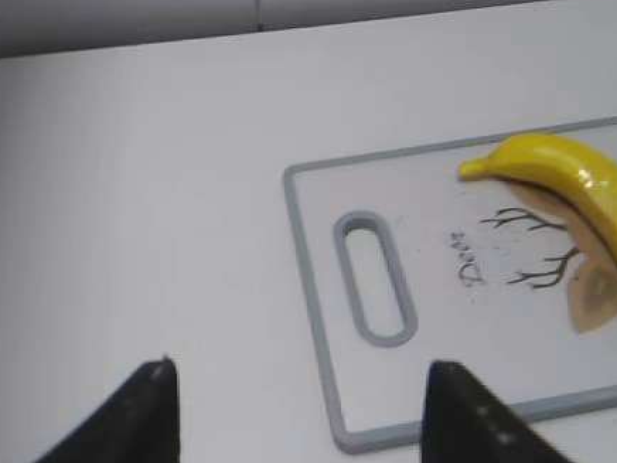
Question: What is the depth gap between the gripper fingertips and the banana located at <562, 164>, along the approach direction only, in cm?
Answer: 36.7 cm or so.

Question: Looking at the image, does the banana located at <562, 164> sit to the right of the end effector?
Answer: Yes

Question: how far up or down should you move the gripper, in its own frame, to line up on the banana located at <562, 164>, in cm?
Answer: It's 5.4 cm down.

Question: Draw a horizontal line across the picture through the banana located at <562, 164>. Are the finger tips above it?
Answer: No.

